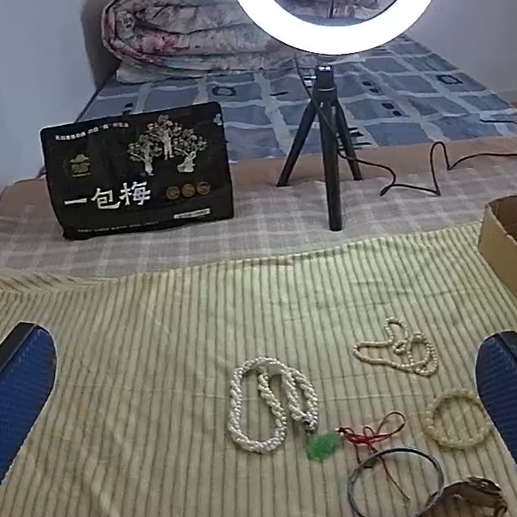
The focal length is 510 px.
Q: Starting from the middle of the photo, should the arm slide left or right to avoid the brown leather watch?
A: left
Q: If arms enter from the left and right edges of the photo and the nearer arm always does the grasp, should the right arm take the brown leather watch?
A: yes
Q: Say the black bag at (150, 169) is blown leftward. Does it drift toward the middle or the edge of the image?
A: the edge
